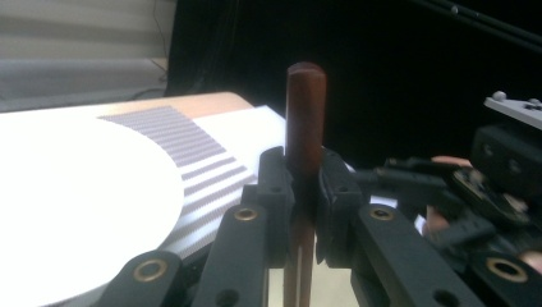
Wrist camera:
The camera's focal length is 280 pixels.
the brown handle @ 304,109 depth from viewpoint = 0.084 m
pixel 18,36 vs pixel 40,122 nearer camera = pixel 40,122
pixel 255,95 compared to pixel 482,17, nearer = pixel 482,17
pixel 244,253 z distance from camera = 0.057 m
